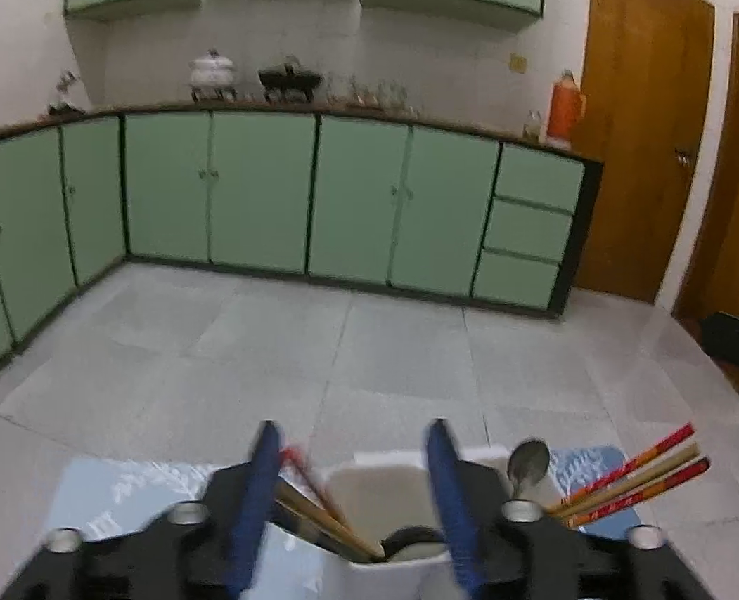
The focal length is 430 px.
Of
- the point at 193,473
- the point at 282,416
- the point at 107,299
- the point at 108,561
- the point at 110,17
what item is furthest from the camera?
the point at 110,17

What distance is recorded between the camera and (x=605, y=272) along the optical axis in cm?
235.7

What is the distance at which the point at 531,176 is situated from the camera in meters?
1.630

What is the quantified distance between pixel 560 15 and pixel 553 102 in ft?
2.168

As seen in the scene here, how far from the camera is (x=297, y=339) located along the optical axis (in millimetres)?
1525

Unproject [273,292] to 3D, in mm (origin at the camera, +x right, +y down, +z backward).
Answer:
(-412, -33, -1834)

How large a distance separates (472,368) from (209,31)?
2.157 metres

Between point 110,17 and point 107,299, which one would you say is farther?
point 110,17

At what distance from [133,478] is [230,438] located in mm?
773

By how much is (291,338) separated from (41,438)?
0.925 meters

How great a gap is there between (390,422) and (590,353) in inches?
40.96

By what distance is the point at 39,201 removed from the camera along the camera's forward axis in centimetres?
120.5

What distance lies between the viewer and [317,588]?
272 millimetres

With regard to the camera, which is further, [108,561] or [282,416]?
[282,416]

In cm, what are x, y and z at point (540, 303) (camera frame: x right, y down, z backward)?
(78.5, 1.3, -187.5)

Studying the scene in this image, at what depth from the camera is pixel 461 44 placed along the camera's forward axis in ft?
6.182

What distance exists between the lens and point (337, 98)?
1687mm

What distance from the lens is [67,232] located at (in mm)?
1416

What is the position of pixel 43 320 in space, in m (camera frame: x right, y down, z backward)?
(-1.305, 0.065, -1.372)

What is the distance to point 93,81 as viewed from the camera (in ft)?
6.288

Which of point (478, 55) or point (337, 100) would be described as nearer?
point (337, 100)

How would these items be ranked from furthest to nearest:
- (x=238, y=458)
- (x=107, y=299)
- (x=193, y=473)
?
1. (x=107, y=299)
2. (x=238, y=458)
3. (x=193, y=473)

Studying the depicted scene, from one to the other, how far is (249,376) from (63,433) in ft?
2.001
